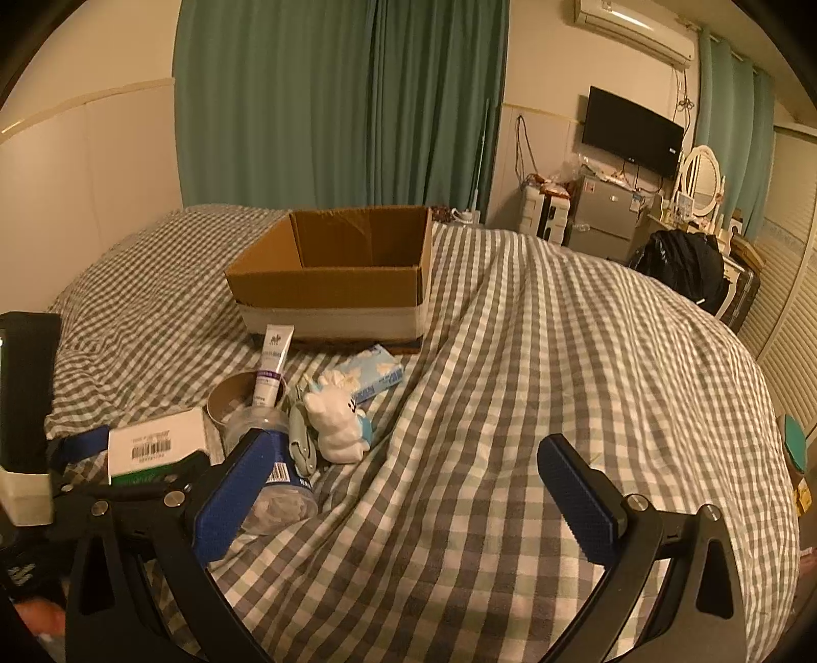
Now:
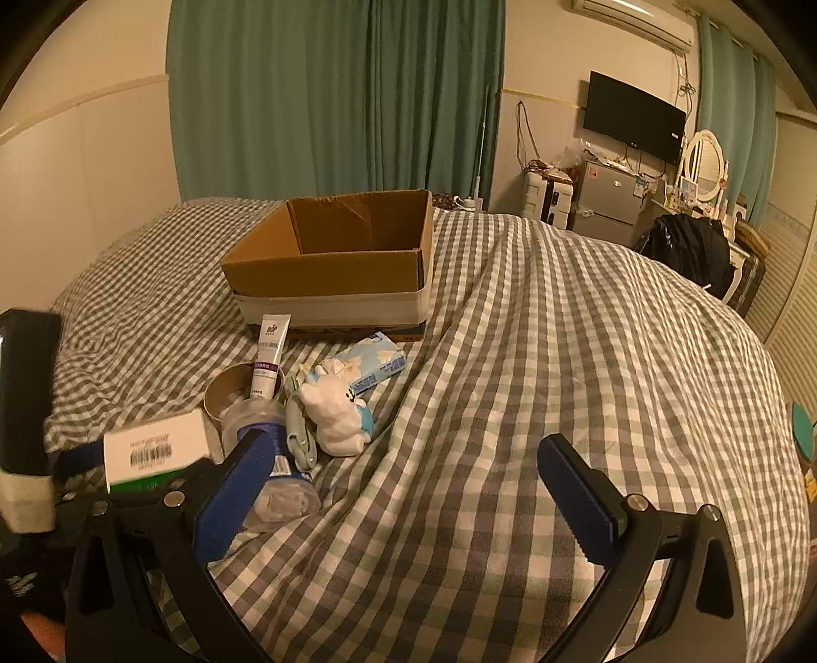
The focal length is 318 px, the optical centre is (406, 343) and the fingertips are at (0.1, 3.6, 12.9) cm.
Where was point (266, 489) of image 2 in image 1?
[265, 494]
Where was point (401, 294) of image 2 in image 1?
[400, 309]
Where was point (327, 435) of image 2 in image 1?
[329, 442]
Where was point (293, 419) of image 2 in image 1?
[296, 426]
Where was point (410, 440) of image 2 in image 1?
[407, 449]
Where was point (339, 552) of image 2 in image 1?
[340, 553]
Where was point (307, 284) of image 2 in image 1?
[310, 297]
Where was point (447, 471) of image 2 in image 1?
[442, 479]
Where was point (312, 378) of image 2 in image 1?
[316, 388]
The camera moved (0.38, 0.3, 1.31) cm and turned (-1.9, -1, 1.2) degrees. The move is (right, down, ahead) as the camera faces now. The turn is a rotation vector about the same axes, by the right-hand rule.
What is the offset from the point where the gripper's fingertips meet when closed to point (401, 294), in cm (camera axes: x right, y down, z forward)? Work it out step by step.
Same point in image 1: (400, 309)
Lens distortion: small
Without the rotation = (400, 309) rotated by (1.9, 1, -1.2) degrees = (405, 298)
Parallax in x = 405 - 401 = 4 px, too small to triangulate
Depth by eye ≈ 30.7 cm
Right of the camera = (x - centre x) · depth / focal length = (401 - 406) · 30.7 / 318 = -0.5 cm
Down from the camera = (y - centre y) · depth / focal length = (294 - 343) · 30.7 / 318 = -4.7 cm
Offset = (right, down, depth) - fingertips = (-0.5, -4.7, 30.7) - (0.1, 3.6, 12.9) = (-0.6, -8.3, 17.8) cm
Between the fingers? no
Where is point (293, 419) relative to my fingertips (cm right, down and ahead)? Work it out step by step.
Same point in image 1: (296, 426)
Lens distortion: small
Without the rotation = (296, 426) rotated by (1.9, 1, -1.2) degrees = (305, 417)
Parallax in x = 305 - 293 = 12 px
Pixels from centre = 305 - 406 = -101 px
Depth = (focal length · move right - pixels from centre · move ahead) / parallax = (318 · 0.38 - (-101) · 1.31) / 12 = (120.84 - (-132.31)) / 12 = 253.15 / 12 = 21.1 cm
Right of the camera ≈ -8.0 cm
Down from the camera ≈ 5.4 cm
Offset = (right, down, depth) - fingertips = (-8.0, 5.4, 21.1) - (0.1, 3.6, 12.9) = (-8.1, 1.8, 8.2) cm
Between the fingers? no
